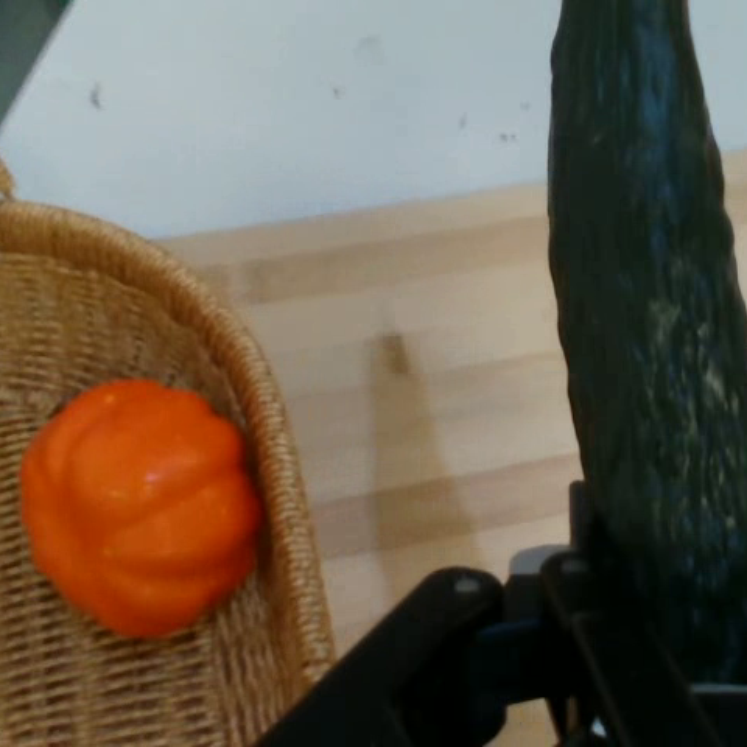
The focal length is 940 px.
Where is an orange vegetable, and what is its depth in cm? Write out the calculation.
Pixel: (140, 505)
Endpoints: (55, 417), (230, 592)
Span in the image = sqrt((230 - 55)^2 + (592 - 417)^2) = 247 px
Actual span ≈ 7.7 cm
Depth = focal length * actual span / span in the image = 940 * 7.7 / 247 = 29.3 cm
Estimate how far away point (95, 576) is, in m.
0.289
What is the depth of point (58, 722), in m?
0.320
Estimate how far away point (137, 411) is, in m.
0.291
